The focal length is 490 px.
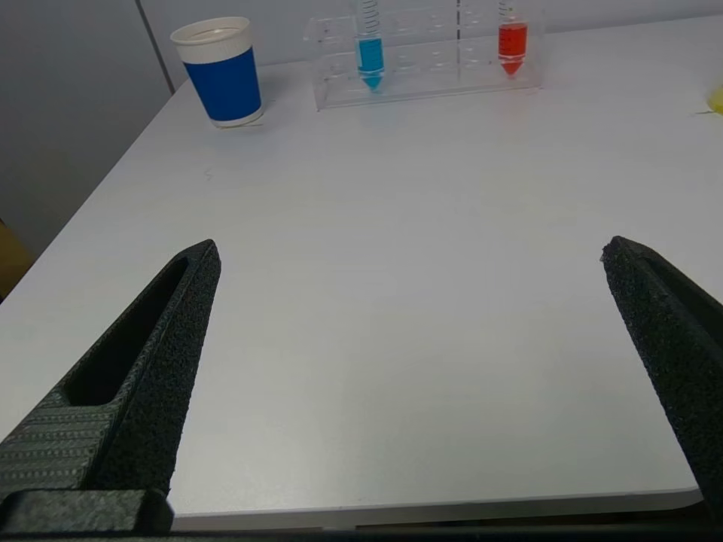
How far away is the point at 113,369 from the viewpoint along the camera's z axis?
0.275 ft

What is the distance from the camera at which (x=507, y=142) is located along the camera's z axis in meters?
0.415

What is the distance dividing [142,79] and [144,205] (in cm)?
42.4

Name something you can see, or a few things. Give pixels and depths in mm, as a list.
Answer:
- blue tube (369, 45): 496 mm

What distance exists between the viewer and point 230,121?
1.676 feet

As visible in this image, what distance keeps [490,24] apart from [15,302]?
61.1 cm

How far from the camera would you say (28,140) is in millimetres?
834

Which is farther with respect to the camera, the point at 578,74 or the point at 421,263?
the point at 578,74

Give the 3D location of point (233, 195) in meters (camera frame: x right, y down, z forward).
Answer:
(-0.106, -0.063, 0.410)

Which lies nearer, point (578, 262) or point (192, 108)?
point (578, 262)

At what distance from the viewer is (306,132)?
0.483 m

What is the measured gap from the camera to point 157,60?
2.344ft

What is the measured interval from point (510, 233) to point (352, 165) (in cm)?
15.9

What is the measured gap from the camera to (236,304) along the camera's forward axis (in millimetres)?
309

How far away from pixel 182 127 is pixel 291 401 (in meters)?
0.395

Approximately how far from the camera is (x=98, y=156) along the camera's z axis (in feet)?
2.771

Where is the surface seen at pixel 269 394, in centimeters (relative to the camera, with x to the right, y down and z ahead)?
(-4.8, 6.4, 25.5)

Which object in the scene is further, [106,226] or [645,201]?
[106,226]
